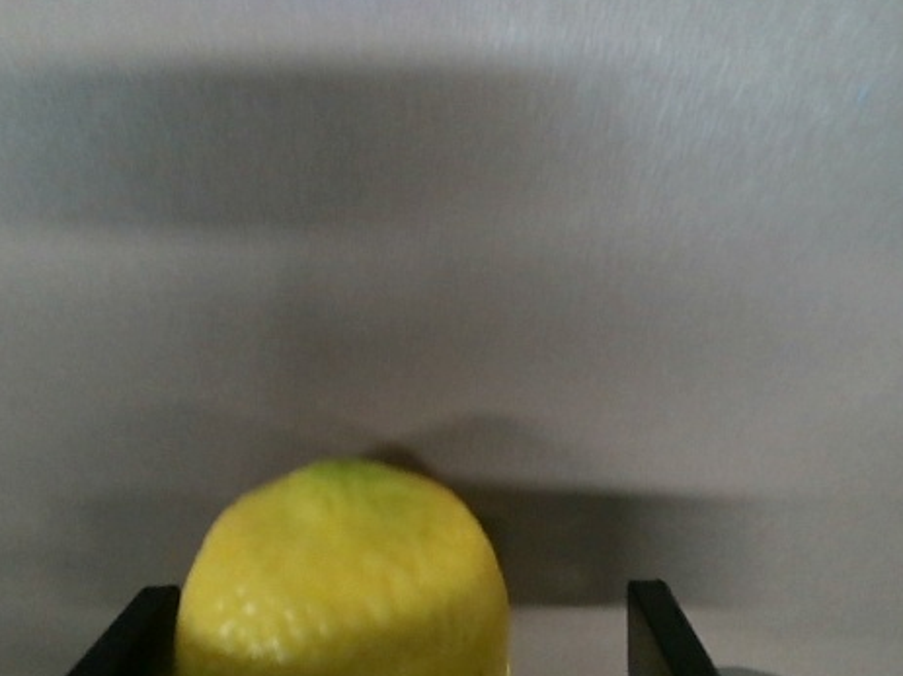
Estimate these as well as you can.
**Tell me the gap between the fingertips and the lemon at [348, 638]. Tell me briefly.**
Distance is 1.9 inches.

